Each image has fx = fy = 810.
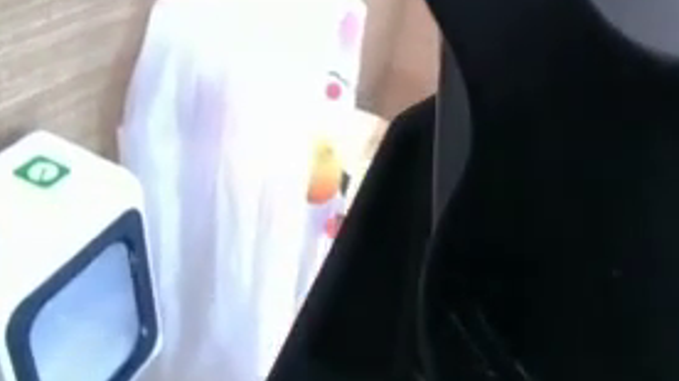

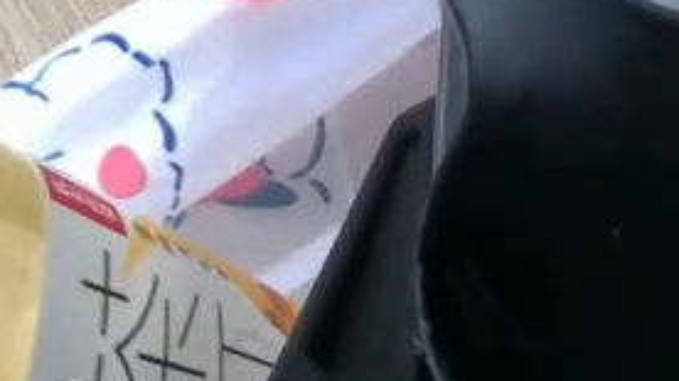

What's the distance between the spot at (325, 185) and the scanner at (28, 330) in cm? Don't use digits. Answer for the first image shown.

Eighteen centimetres

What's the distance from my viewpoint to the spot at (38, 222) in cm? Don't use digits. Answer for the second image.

Eleven centimetres

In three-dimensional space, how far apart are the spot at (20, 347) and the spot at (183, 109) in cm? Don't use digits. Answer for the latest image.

Nine centimetres

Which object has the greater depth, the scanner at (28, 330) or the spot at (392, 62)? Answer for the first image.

The spot at (392, 62)

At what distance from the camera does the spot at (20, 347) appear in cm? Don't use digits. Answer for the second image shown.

Ten centimetres

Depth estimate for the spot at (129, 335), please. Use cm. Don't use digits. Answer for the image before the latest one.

Forty centimetres

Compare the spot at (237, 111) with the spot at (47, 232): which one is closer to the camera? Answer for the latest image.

The spot at (47, 232)

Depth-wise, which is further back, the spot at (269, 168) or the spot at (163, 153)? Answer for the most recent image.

The spot at (269, 168)

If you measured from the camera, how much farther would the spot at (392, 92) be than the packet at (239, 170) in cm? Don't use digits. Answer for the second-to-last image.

Fifty-two centimetres

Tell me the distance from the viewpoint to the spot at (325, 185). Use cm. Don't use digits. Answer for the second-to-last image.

Forty-six centimetres

